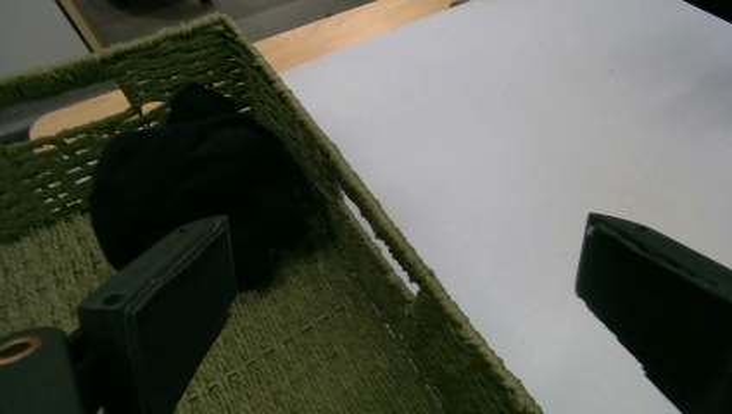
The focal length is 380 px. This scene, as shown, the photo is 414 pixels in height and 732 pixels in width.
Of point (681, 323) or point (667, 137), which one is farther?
point (667, 137)

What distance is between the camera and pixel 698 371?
0.066 meters

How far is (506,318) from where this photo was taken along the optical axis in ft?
0.892

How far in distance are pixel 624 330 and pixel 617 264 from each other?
1.5 centimetres

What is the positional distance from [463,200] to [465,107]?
0.393 ft

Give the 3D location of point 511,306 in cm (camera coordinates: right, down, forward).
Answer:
(10.8, 7.3, 27.7)

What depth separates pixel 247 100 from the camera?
320mm

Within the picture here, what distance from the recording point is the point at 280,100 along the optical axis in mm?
230

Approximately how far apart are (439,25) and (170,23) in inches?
55.77

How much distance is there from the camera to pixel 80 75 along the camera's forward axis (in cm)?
23.5

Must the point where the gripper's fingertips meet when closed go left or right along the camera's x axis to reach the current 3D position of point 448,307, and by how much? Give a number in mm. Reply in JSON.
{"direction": "right", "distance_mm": 24}

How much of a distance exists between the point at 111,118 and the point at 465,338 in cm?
28.0

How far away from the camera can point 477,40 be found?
460 mm

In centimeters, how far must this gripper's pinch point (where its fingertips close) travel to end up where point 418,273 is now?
5.4

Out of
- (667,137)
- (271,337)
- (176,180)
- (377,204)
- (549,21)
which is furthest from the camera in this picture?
(549,21)

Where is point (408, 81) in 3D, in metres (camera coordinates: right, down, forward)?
(0.046, -0.138, 0.412)

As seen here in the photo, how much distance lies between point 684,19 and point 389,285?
1.922 ft

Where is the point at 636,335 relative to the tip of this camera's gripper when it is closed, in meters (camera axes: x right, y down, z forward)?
(0.046, 0.019, -0.036)

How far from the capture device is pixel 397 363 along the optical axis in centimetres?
24.7

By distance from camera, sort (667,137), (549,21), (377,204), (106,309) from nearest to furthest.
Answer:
1. (106,309)
2. (377,204)
3. (667,137)
4. (549,21)

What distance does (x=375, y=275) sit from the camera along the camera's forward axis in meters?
0.234

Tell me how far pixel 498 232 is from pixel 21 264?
36.6 cm

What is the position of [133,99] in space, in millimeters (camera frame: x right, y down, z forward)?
(-166, -77, 265)

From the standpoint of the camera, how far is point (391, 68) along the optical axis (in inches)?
16.72

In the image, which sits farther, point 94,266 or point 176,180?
point 94,266

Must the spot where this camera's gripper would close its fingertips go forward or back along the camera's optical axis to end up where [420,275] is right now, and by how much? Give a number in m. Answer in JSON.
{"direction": "forward", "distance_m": 0.048}
